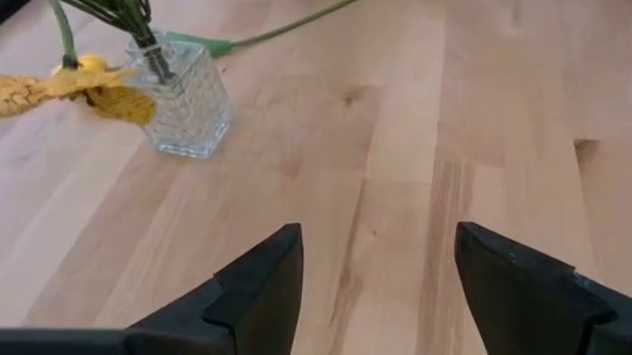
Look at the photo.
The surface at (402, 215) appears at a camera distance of 0.260 meters.
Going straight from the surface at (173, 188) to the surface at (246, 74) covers 0.134 meters.
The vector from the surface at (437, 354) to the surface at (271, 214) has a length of 0.134 meters.
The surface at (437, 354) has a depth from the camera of 0.204 meters.
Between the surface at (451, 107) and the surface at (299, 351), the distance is 0.211 meters.
